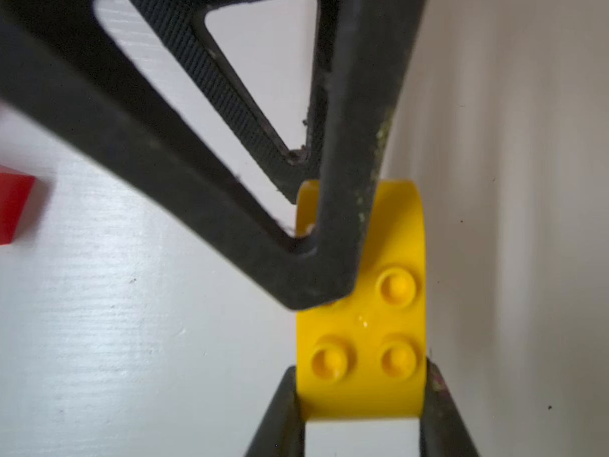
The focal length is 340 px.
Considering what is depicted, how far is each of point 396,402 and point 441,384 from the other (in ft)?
0.041

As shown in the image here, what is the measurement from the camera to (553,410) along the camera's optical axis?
0.181 m

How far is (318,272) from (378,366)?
29 millimetres

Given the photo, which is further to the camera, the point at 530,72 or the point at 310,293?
the point at 530,72

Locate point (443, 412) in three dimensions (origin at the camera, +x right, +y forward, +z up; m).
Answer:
(0.032, 0.076, -0.039)

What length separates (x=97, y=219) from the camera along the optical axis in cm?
17.8

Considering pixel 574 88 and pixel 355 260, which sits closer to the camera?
pixel 355 260

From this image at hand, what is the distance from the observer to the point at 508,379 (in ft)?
0.590

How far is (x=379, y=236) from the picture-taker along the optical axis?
83 mm

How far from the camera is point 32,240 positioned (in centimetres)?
17.9

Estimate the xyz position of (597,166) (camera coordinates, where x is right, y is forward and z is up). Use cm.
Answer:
(17.5, 17.3, 3.4)

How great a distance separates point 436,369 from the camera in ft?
0.294

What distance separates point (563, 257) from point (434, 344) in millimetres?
90

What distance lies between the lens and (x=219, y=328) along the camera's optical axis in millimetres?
180

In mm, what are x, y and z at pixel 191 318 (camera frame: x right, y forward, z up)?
(-53, 180, -40)

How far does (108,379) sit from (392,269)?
0.161 m

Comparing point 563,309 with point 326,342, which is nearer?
point 326,342

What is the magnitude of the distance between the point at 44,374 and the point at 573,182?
289 mm

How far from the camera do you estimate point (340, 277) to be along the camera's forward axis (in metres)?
0.072

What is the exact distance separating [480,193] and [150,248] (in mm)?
173

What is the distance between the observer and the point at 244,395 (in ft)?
0.595
